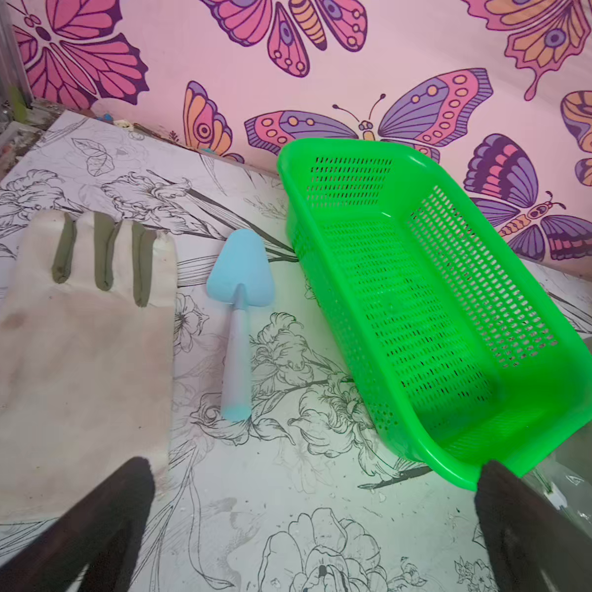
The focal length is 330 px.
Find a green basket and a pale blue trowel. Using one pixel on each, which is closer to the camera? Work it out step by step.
Green basket: pixel (477, 379), depth ≈ 41.0 cm
Pale blue trowel: pixel (240, 284), depth ≈ 36.0 cm
Comparison: 36.0 < 41.0
Closer: pale blue trowel
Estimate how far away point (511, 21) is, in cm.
38.5
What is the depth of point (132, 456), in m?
0.251
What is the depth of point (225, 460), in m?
0.274
